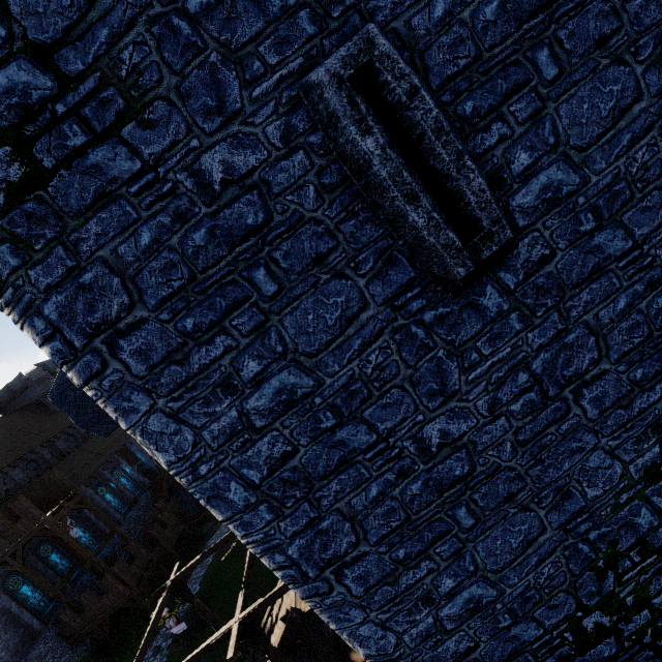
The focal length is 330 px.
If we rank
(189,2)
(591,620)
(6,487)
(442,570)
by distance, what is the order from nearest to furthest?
(189,2) → (442,570) → (591,620) → (6,487)

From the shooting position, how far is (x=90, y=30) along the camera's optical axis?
2879 millimetres

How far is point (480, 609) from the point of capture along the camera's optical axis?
419 cm

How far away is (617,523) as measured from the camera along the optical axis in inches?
164

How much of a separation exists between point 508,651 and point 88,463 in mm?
44764

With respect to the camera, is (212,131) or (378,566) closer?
(212,131)

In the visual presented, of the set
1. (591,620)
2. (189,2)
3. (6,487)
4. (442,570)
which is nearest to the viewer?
(189,2)

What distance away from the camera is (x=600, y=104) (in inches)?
132

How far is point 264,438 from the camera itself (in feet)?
11.8

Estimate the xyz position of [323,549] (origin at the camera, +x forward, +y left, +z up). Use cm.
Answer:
(386, 9, -255)

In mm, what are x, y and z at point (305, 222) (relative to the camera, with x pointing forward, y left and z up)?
(3283, 251, 1072)

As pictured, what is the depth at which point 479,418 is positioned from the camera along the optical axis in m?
3.78

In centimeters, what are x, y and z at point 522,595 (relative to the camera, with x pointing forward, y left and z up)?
(421, -244, -337)

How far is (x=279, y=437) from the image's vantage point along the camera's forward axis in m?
3.60

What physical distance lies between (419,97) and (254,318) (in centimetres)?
255

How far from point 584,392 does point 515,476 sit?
4.16ft

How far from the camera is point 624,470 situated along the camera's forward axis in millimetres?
4059

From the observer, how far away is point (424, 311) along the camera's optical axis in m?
3.53

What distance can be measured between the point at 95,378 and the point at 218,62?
3263 millimetres

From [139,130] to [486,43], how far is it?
3383 mm

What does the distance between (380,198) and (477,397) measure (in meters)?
2.42

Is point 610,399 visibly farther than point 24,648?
No

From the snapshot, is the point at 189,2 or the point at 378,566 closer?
the point at 189,2
